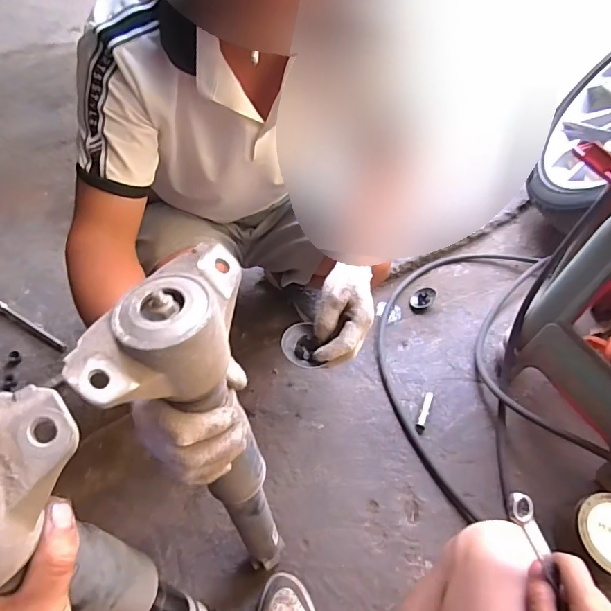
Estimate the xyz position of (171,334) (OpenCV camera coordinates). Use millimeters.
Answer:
(-89, 19, 305)

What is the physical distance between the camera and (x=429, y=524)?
2.778 feet

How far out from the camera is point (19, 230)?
4.866 ft

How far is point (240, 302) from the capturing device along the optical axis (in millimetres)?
1146

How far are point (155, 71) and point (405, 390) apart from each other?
2.537 feet

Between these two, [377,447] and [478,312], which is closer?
[377,447]

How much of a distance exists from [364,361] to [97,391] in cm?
86.2

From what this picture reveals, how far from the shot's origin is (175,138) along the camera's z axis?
642 millimetres

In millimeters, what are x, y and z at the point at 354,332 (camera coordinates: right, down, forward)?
(65, 35, 608)

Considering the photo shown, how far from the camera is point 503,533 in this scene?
0.485 metres

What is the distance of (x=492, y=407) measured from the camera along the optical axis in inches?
38.34

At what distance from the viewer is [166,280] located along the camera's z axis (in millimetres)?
338

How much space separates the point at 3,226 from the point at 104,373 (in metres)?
1.446

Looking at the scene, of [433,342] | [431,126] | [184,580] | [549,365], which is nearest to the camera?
[184,580]

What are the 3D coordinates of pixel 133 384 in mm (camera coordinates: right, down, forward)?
(-115, 52, 307)

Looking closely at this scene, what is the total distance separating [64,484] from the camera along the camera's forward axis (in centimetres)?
91.9

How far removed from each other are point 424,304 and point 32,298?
42.50 inches

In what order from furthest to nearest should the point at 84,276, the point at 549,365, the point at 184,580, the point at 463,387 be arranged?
the point at 463,387 → the point at 549,365 → the point at 184,580 → the point at 84,276

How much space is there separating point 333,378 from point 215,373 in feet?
2.498

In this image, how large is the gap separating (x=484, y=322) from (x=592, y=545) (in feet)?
1.777

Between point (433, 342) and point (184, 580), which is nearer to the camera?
point (184, 580)

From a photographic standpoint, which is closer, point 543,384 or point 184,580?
point 184,580

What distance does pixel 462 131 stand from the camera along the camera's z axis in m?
1.672
